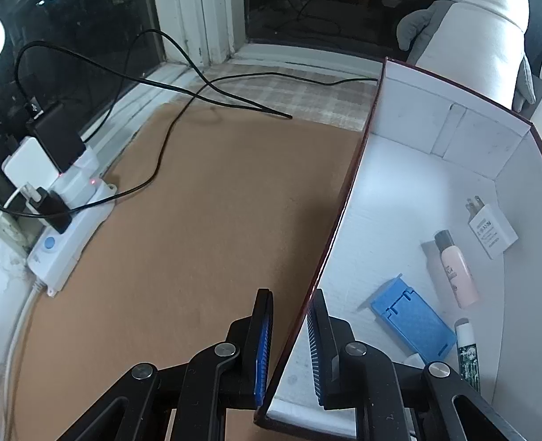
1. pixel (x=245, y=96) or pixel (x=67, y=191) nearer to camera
Pixel (x=67, y=191)
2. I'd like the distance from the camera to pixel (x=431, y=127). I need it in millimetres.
258 mm
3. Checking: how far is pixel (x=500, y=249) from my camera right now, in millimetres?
186 mm
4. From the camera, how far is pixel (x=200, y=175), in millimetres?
273 mm
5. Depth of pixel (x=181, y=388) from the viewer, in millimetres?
65 mm
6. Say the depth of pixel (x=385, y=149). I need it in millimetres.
287 mm
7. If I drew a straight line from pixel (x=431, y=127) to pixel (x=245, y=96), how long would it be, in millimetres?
253 mm
